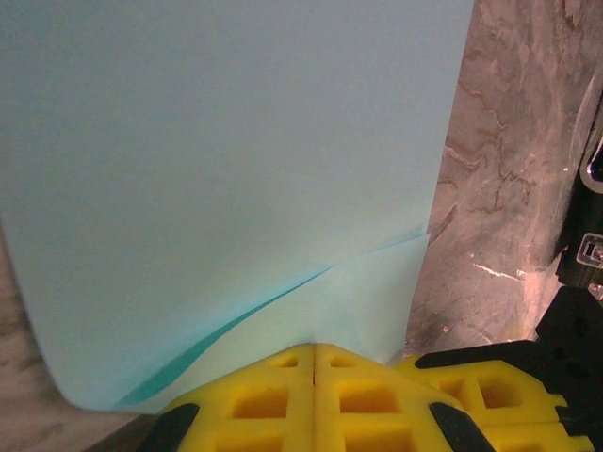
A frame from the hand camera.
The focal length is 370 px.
The distance from the camera to the spot at x=480, y=219 is 6.2 inches.
Comparing how far the spot at x=497, y=314 and the spot at x=323, y=58 are from the camera, the nearer is the spot at x=323, y=58.
Comparing the spot at x=485, y=302 and the spot at x=221, y=293, the more distant object is the spot at x=485, y=302.
The distance from the camera to the spot at x=419, y=233 is 4.6 inches.
As far as I can tell, the spot at x=233, y=363 is 2.9 inches from the camera.
The segment joining the spot at x=221, y=293 and the spot at x=497, y=314 has a length of 8.5 inches.
